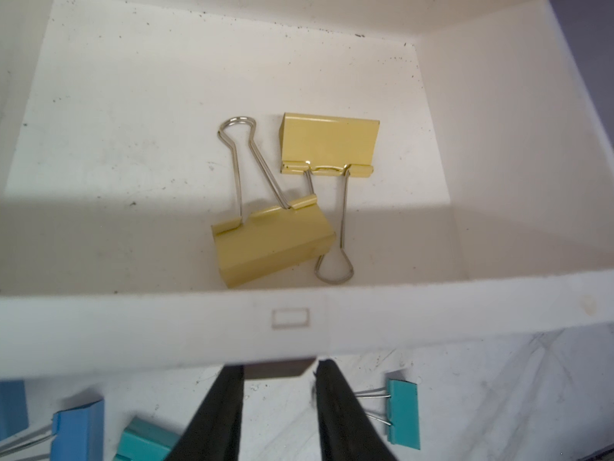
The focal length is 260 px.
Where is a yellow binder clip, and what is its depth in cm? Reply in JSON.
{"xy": [286, 234], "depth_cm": 11.0}
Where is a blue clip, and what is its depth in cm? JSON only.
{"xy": [78, 423], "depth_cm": 20.4}
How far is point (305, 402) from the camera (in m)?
0.25
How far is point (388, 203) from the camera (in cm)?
14.0
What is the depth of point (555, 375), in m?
0.30
